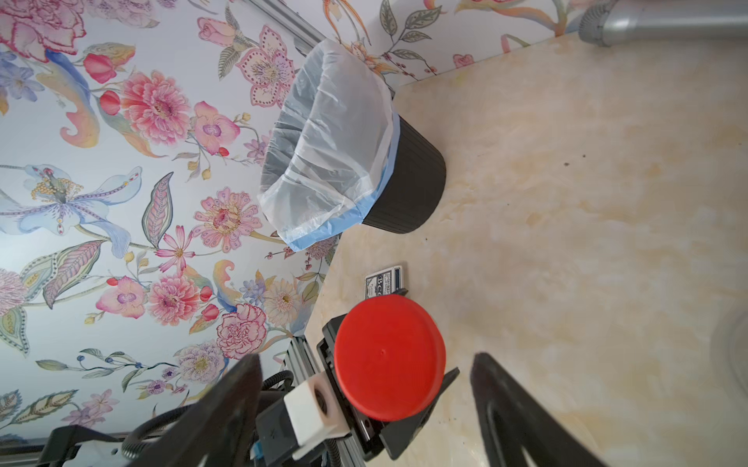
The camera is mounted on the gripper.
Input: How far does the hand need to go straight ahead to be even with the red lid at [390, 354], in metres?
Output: around 0.045 metres
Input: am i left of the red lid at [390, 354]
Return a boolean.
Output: true
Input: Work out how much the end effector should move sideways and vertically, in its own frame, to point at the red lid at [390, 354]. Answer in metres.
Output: right 0.014 metres and down 0.047 metres
